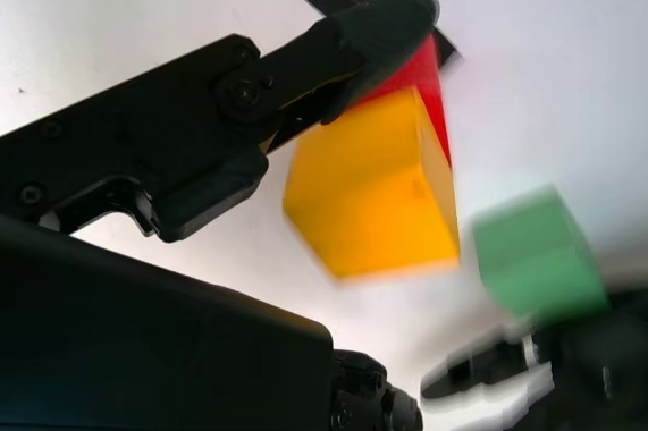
The green cube block at column 538, row 268 is roughly 5.9 cm across.
The range from the camera to the green cube block at column 538, row 268 is 23.2 cm.
